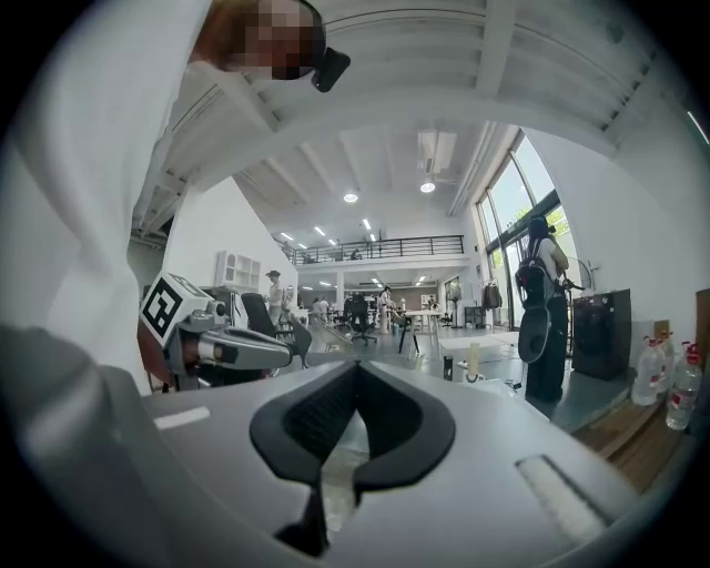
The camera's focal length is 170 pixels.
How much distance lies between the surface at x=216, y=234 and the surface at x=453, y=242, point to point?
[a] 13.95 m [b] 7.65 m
b
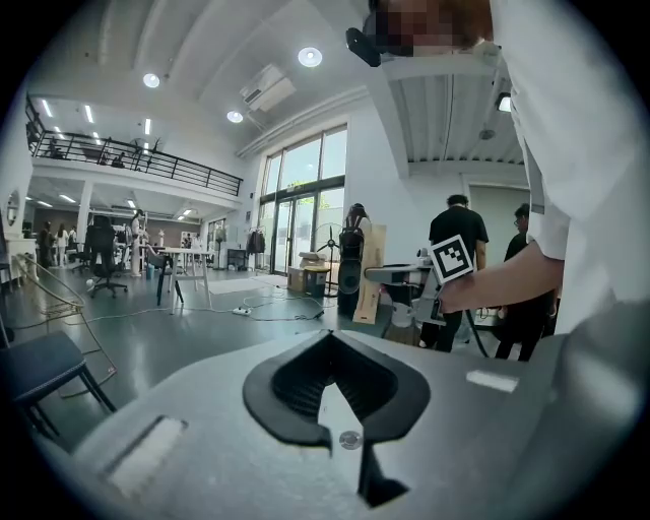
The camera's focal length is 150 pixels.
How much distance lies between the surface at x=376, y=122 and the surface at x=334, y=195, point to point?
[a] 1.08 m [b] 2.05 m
b
